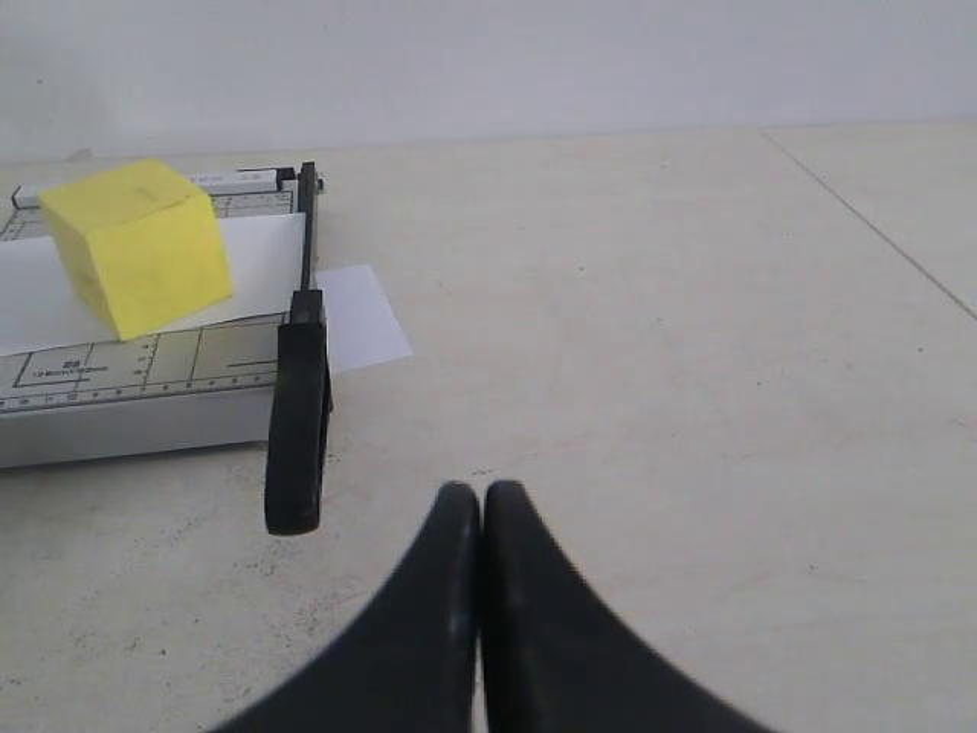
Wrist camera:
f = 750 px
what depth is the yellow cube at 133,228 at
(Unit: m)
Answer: I'd say 0.354 m.
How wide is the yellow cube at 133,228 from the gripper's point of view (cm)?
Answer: I'd say 8.3 cm.
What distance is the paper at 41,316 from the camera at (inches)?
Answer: The camera is 15.5 in from the paper at 41,316.
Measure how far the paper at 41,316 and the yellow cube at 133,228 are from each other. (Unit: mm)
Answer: roughly 87 mm
